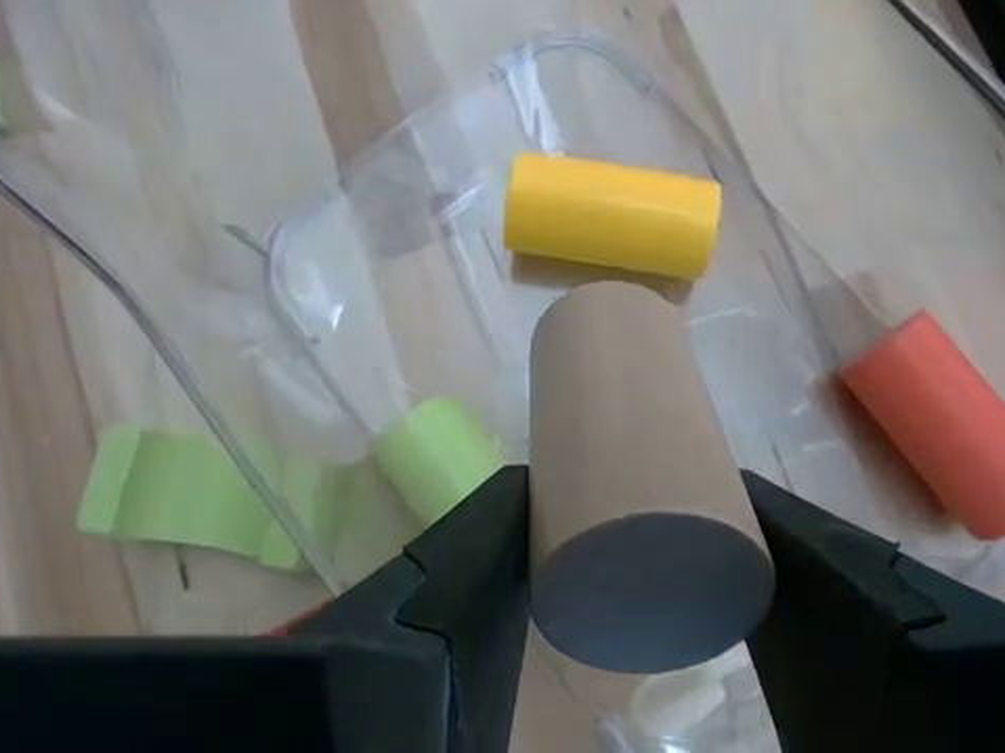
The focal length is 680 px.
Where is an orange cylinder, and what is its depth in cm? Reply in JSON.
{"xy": [953, 424], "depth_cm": 18.0}
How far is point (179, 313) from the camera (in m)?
0.220
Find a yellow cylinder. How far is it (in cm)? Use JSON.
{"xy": [613, 214], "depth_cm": 19.2}
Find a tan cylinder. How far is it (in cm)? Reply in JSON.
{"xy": [624, 426], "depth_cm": 9.2}
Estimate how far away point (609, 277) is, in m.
0.216
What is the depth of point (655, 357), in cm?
10.8
